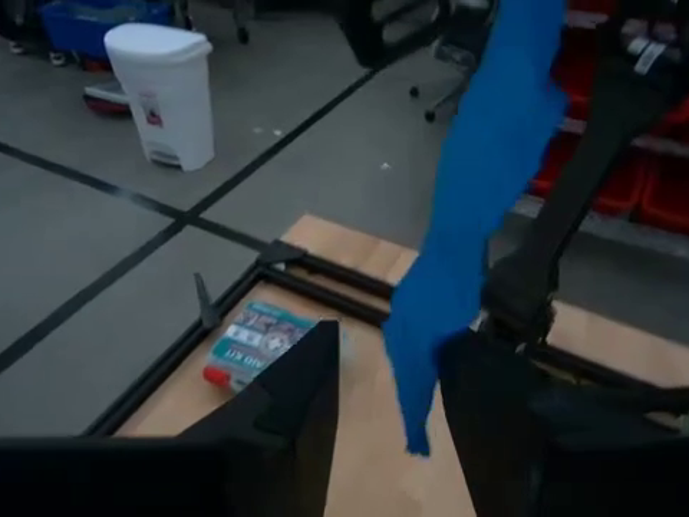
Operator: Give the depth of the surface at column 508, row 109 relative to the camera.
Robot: 0.09 meters.
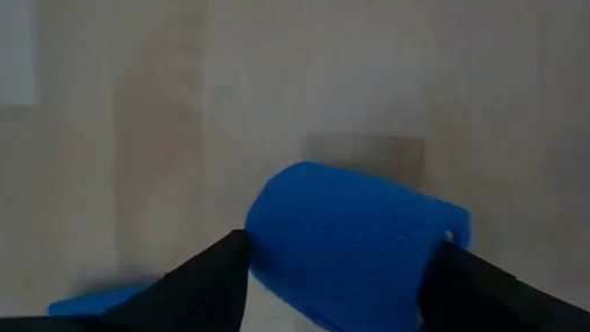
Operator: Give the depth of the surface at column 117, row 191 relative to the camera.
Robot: 0.16 meters.
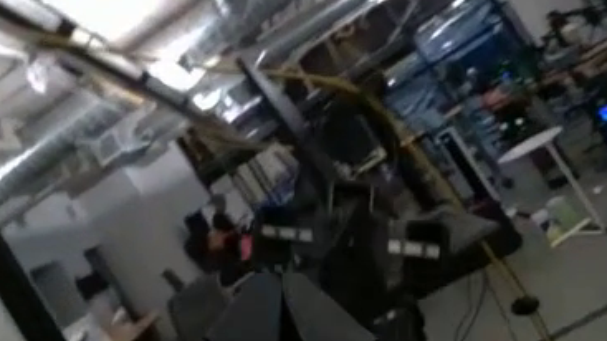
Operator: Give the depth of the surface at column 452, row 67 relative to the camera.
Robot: 5.16 meters.
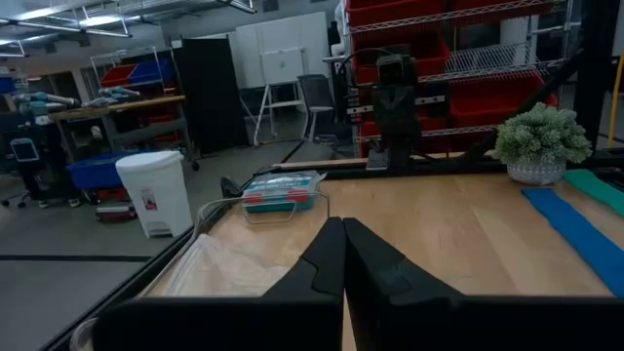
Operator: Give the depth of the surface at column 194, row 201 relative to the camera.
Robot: 3.06 meters.
